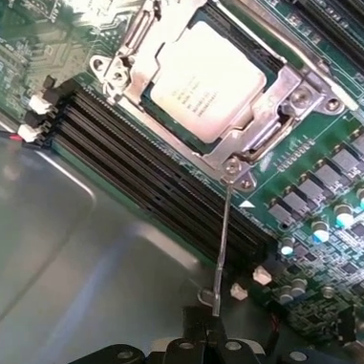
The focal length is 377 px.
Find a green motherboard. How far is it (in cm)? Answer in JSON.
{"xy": [345, 114], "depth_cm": 16.3}
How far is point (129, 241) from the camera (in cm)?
22.4
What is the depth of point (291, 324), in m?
0.250
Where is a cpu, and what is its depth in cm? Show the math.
Location: (206, 80)
Edges: (164, 47), (237, 113)
Size in the image = sqrt((237 - 164)^2 + (113 - 47)^2) = 98 px
Real size: about 4.3 cm
Depth = focal length * real size / size in the image = 377 * 4.3 / 98 = 16.5 cm
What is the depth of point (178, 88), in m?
0.171
